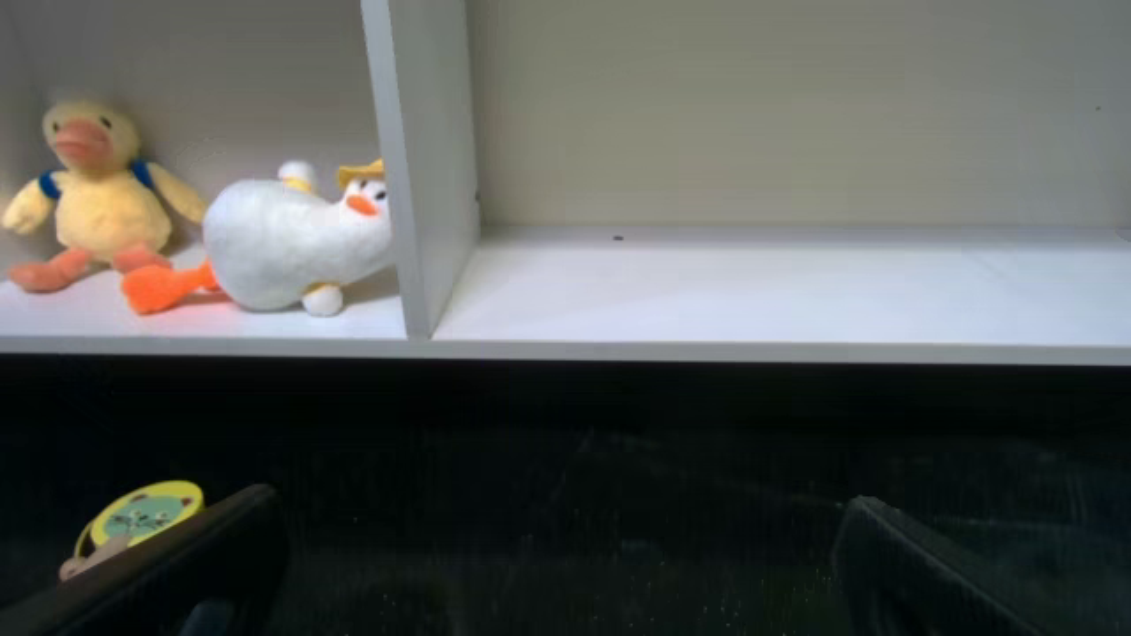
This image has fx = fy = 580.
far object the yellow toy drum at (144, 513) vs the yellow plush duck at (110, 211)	The yellow plush duck.
